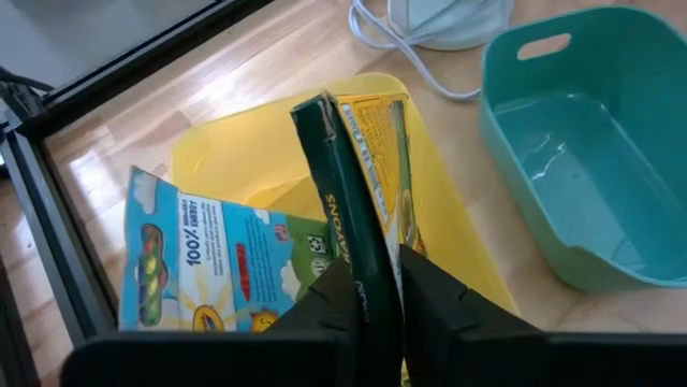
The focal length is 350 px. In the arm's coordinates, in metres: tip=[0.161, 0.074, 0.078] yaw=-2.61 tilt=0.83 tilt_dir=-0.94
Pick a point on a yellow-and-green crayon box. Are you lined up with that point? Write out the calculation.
Yellow-and-green crayon box: at (360, 184)
Going straight down, the gripper lands at: (378, 257)
Error right in the image ~ -0.003 m
Error up in the image ~ 0.002 m
Image right, in the arm's axes = (cos(yaw), sin(yaw)) = (cos(-2.61), sin(-2.61)) = (-0.862, -0.507)
Image up, in the arm's axes = (-sin(yaw), cos(yaw)) = (0.507, -0.862)
Move = error right * image right + error up * image up = -0.003 * (-0.862, -0.507) + 0.002 * (0.507, -0.862) = (0.004, 0.000) m
Goal = tip + move = (0.161, 0.074) + (0.004, 0.000) = (0.165, 0.074) m
Distance to move = sqrt(0.004**2 + 0.000**2) = 0.004 m
Lined up (within 0.02 m)? 0.004 < 0.02, so yes
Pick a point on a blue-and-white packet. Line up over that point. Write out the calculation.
Blue-and-white packet: at (204, 268)
Going straight down, the gripper lands at: (378, 257)
Error right in the image ~ -0.069 m
Error up in the image ~ 0.003 m
Image right, in the arm's axes = (cos(yaw), sin(yaw)) = (cos(-2.61), sin(-2.61)) = (-0.862, -0.507)
Image up, in the arm's axes = (-sin(yaw), cos(yaw)) = (0.507, -0.862)
Move = error right * image right + error up * image up = -0.069 * (-0.862, -0.507) + 0.003 * (0.507, -0.862) = (0.061, 0.032) m
Goal = tip + move = (0.161, 0.074) + (0.061, 0.032) = (0.222, 0.106) m
Distance to move = sqrt(0.061**2 + 0.032**2) = 0.069 m
Lined up before moving (within 0.02 m)? 0.069 >= 0.02, so no
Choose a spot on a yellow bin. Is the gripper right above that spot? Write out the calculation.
Yellow bin: at (247, 161)
Going straight down, the gripper lands at: (378, 257)
Error right in the image ~ -0.091 m
Error up in the image ~ 0.100 m
Image right, in the arm's axes = (cos(yaw), sin(yaw)) = (cos(-2.61), sin(-2.61)) = (-0.862, -0.507)
Image up, in the arm's axes = (-sin(yaw), cos(yaw)) = (0.507, -0.862)
Move = error right * image right + error up * image up = -0.091 * (-0.862, -0.507) + 0.100 * (0.507, -0.862) = (0.129, -0.040) m
Goal = tip + move = (0.161, 0.074) + (0.129, -0.040) = (0.290, 0.034) m
Distance to move = sqrt(0.129**2 + (-0.040)**2) = 0.135 m
Lined up (within 0.02 m)? 0.135 >= 0.02, so no
